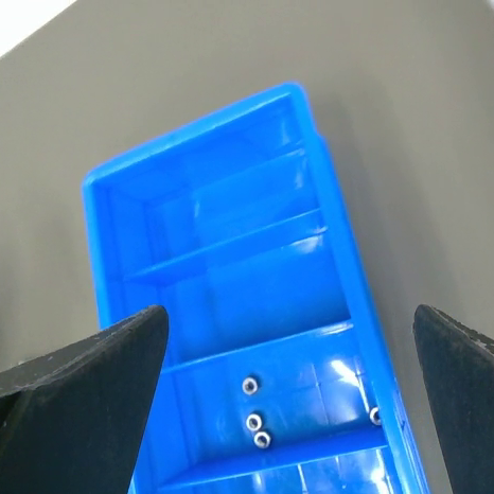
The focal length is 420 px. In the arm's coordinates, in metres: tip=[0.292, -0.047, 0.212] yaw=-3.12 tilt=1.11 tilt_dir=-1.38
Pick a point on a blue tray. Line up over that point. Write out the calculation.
Blue tray: pixel (218, 223)
Going straight down, the gripper lands at: (351, 327)
Gap right in the image ≈ -0.138 m
Gap up in the image ≈ 0.101 m
Image right, in the arm's axes = (cos(yaw), sin(yaw)) = (cos(-3.12), sin(-3.12)) = (-1.000, -0.022)
Image up, in the arm's axes = (-sin(yaw), cos(yaw)) = (0.022, -1.000)
Move = gap right × image right + gap up × image up = -0.138 × (-1.000, -0.022) + 0.101 × (0.022, -1.000) = (0.140, -0.098) m
Target = tip + move = (0.292, -0.047) + (0.140, -0.098) = (0.432, -0.145) m
Length of the move = √(0.140² + (-0.098)²) = 0.171 m
Lined up before the move (within 0.02 m)? 0.171 ≥ 0.02, so no
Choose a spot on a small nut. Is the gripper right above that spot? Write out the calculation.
Small nut: pixel (263, 440)
Going straight down, the gripper lands at: (351, 327)
Gap right in the image ≈ -0.092 m
Gap up in the image ≈ -0.089 m
Image right, in the arm's axes = (cos(yaw), sin(yaw)) = (cos(-3.12), sin(-3.12)) = (-1.000, -0.022)
Image up, in the arm's axes = (-sin(yaw), cos(yaw)) = (0.022, -1.000)
Move = gap right × image right + gap up × image up = -0.092 × (-1.000, -0.022) + (-0.089) × (0.022, -1.000) = (0.090, 0.091) m
Target = tip + move = (0.292, -0.047) + (0.090, 0.091) = (0.382, 0.044) m
Length of the move = √(0.090² + 0.091²) = 0.128 m
Lined up (within 0.02 m)? 0.128 ≥ 0.02, so no
